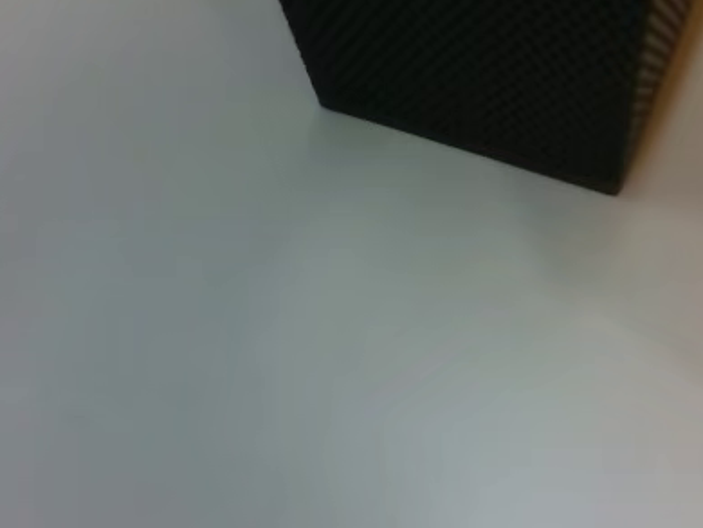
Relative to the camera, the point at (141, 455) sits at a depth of 23.2 centimeters.
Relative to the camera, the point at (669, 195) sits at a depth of 23.3 centimeters.
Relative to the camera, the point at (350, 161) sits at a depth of 24.8 centimeters.
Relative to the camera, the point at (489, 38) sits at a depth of 19.4 centimeters.
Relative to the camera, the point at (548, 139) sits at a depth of 22.2 centimeters.
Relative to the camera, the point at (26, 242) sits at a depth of 25.4 centimeters.
